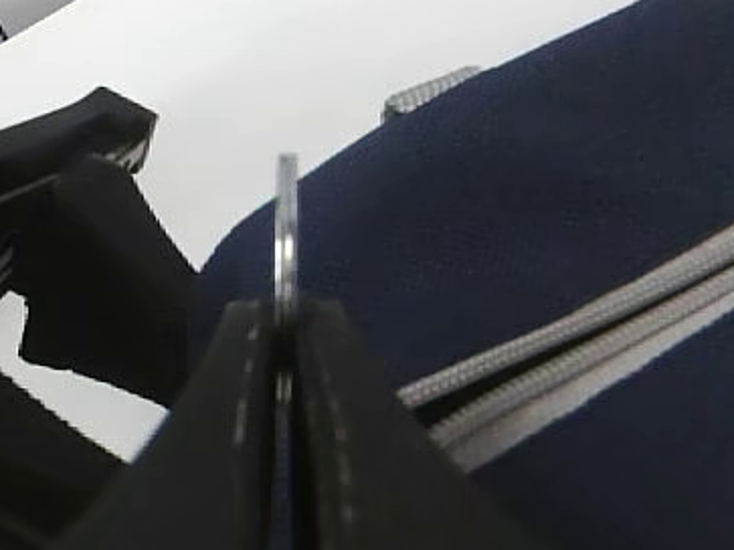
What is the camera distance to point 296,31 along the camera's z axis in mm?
657

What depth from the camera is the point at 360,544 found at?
7.3cm

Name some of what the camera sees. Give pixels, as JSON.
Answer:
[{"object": "ring", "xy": [284, 239]}]

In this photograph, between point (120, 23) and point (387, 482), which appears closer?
point (387, 482)

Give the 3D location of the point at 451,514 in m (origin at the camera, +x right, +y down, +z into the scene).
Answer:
(0.006, 0.018, 0.077)

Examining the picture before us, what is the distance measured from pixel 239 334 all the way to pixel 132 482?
27 millimetres

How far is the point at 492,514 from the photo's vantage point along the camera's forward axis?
7.8cm

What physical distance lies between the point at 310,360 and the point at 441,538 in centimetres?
3.0

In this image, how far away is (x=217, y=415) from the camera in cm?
9.0

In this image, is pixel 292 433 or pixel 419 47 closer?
pixel 292 433

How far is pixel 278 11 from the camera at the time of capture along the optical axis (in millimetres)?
681

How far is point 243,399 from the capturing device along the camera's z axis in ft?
0.305

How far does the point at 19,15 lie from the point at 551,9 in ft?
1.433

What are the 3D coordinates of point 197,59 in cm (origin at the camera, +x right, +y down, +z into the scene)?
(-11.7, -14.8, 66.7)

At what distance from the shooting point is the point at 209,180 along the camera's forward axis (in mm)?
575

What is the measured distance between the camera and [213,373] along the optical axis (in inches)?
3.86

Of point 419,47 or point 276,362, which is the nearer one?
point 276,362
